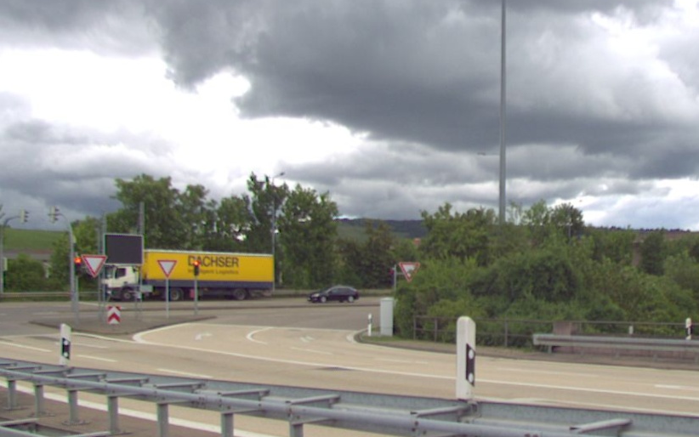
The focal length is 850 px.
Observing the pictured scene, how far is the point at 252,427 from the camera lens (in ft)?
33.1

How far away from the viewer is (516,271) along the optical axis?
33764 millimetres

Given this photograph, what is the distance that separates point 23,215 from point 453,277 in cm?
3992

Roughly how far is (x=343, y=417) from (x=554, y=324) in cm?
2139

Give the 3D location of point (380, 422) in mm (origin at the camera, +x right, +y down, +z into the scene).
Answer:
(240, 1531, 6464)

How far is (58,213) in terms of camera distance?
5802 centimetres

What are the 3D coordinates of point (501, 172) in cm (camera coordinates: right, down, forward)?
(1072, -315, 5940)

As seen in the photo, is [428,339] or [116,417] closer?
[116,417]

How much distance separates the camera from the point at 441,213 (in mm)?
51794

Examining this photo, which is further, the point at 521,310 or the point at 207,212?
the point at 207,212

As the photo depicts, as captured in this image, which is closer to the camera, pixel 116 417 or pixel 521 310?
pixel 116 417

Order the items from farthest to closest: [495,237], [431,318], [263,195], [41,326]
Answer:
1. [263,195]
2. [495,237]
3. [41,326]
4. [431,318]

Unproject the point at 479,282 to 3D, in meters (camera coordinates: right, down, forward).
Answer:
(5.87, 2.81, 37.77)

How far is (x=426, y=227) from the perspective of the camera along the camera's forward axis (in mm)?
51535

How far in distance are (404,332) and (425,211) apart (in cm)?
1367

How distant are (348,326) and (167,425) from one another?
39.5 meters

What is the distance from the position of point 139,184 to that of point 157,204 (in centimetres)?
218

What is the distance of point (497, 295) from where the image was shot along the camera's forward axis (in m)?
35.5

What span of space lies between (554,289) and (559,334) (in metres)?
7.05

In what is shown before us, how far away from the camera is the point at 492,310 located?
3477 cm

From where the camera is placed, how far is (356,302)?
7318 centimetres

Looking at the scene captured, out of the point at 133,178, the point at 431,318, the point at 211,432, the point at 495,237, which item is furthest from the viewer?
the point at 133,178

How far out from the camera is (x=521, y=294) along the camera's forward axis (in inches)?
1324
